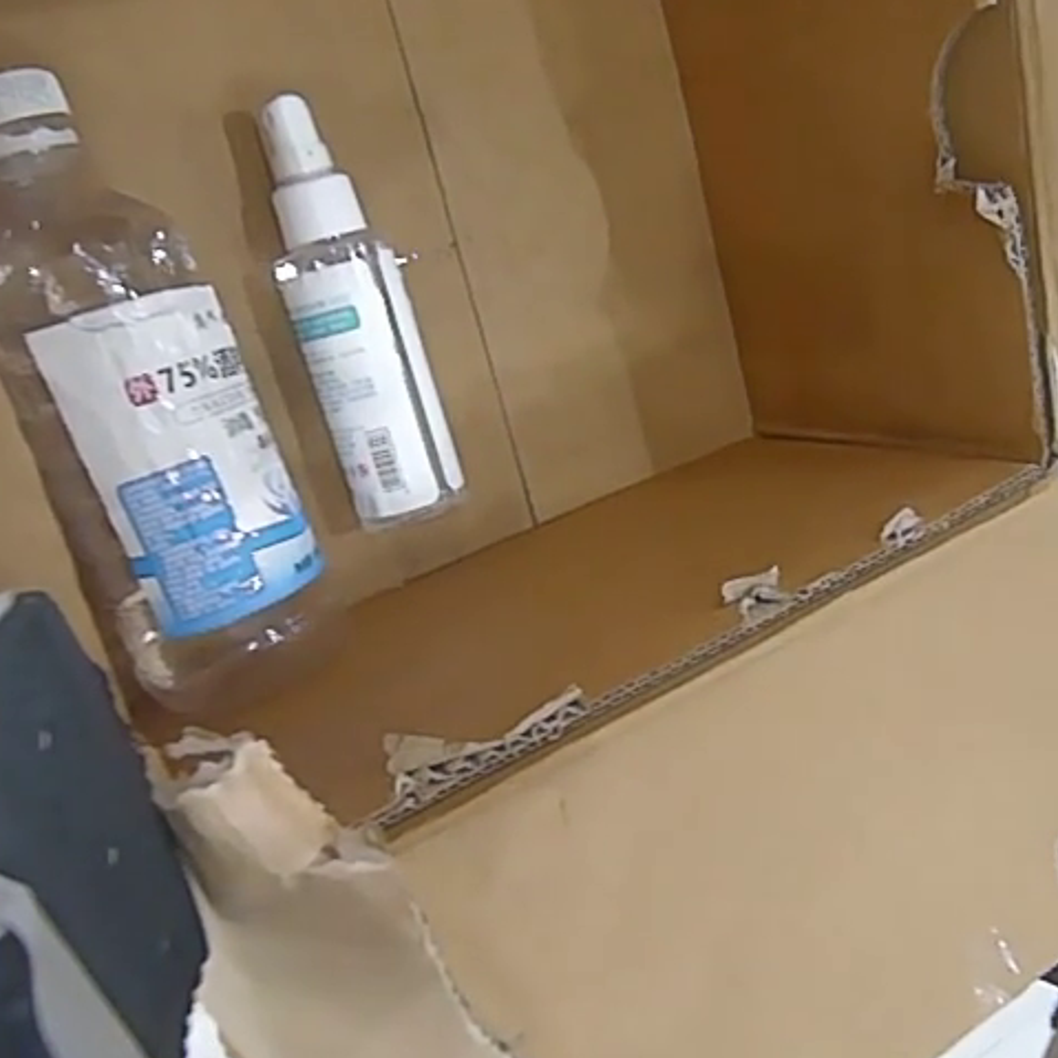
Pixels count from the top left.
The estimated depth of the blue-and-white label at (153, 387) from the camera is 0.278 metres.
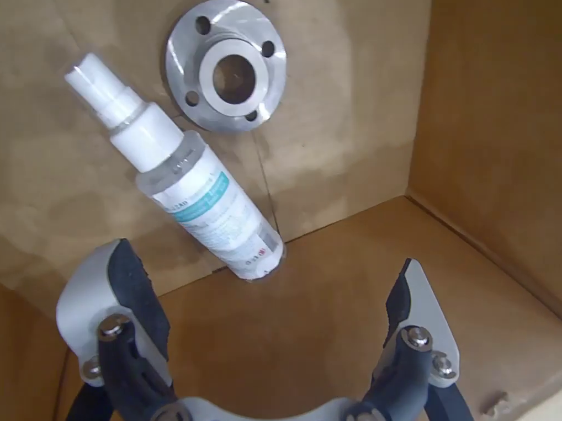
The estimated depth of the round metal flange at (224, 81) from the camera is 0.131 metres.
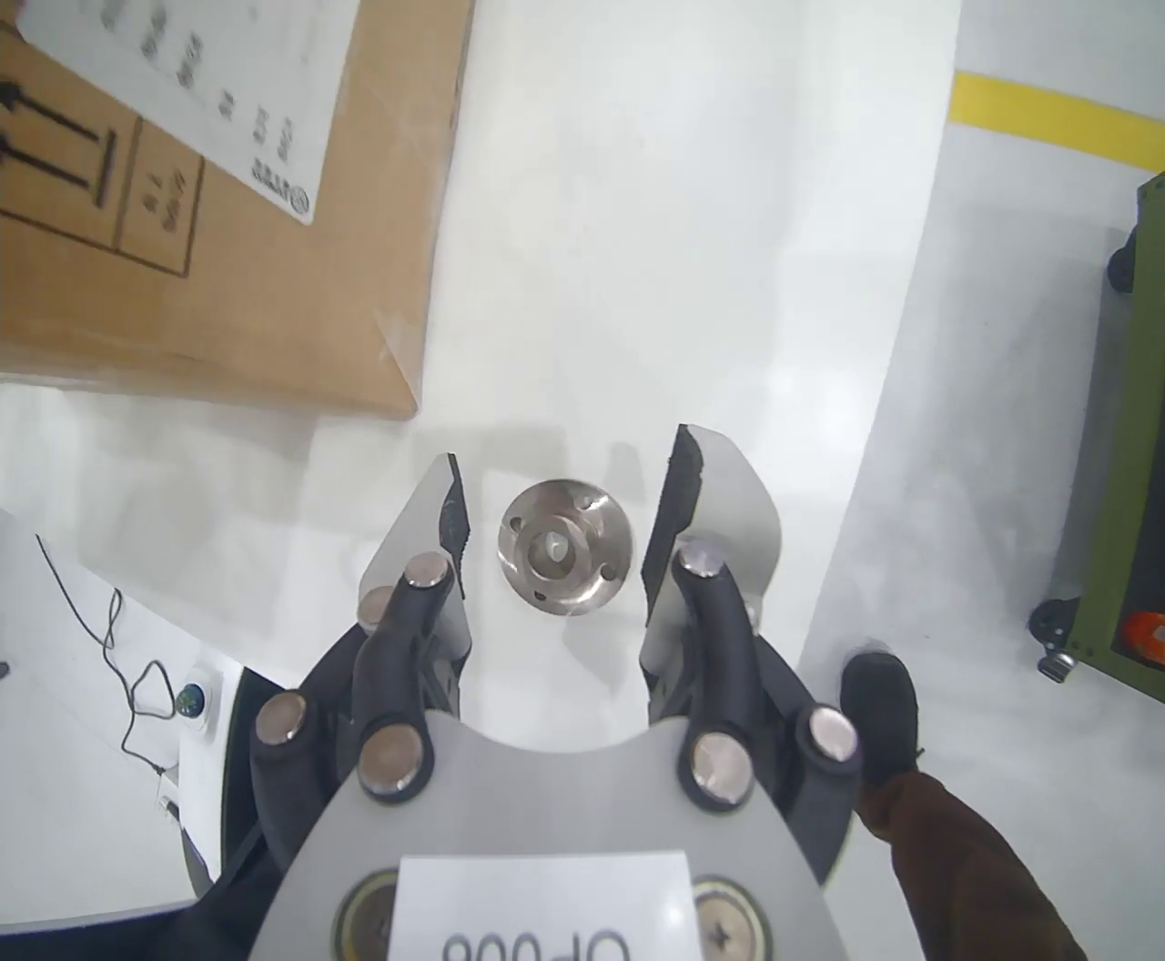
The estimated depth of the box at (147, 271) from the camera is 0.087 metres.
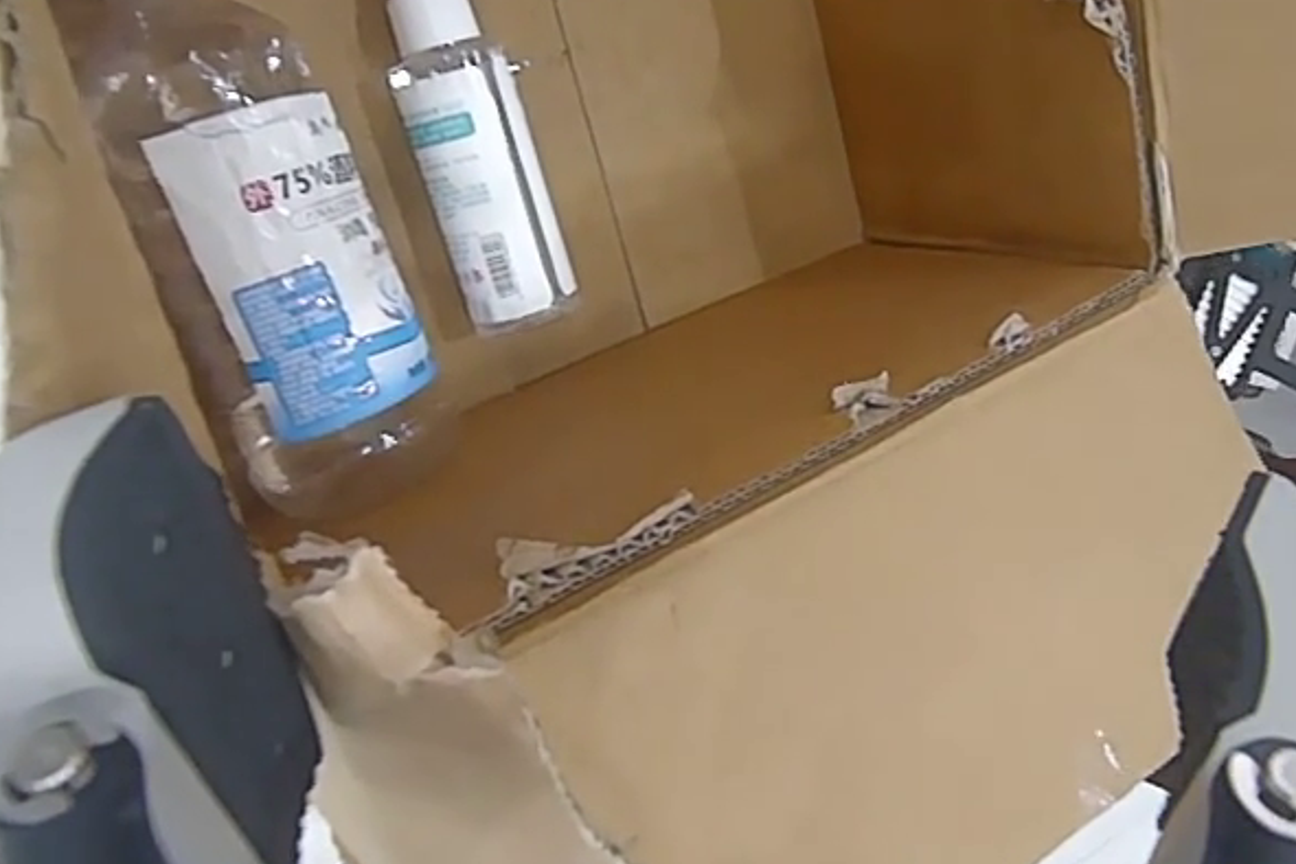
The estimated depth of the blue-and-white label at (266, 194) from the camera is 0.278 metres.
